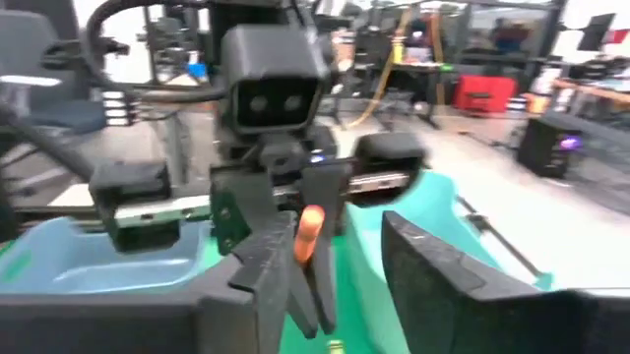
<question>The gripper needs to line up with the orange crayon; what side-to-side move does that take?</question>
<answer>Left 1.1 centimetres</answer>
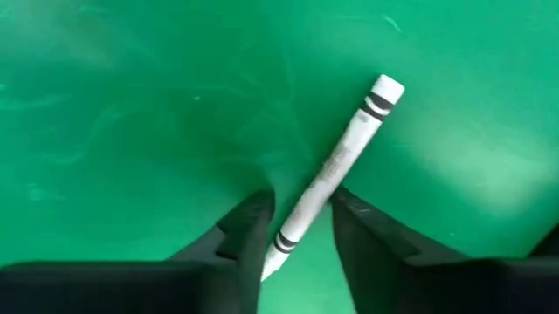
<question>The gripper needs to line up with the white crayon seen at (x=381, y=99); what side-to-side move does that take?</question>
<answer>Right 2.1 centimetres</answer>
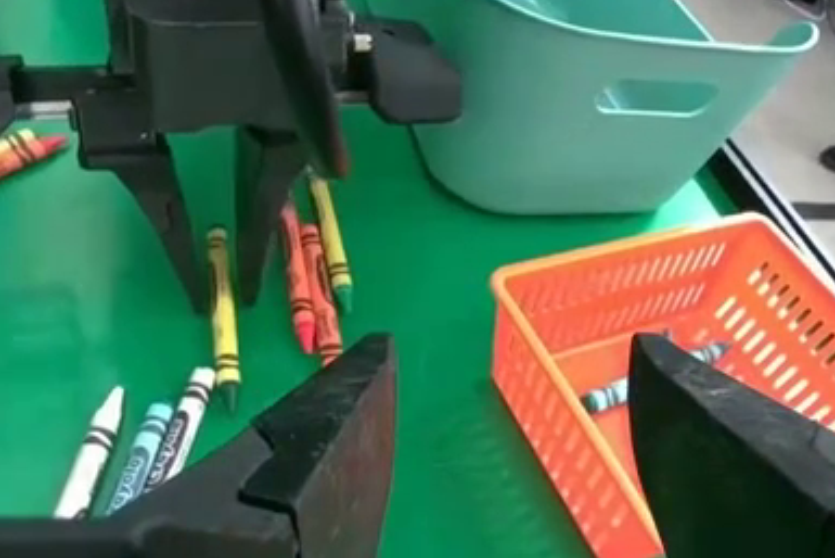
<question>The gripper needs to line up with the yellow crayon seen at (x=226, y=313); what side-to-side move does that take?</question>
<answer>Left 10.1 centimetres</answer>
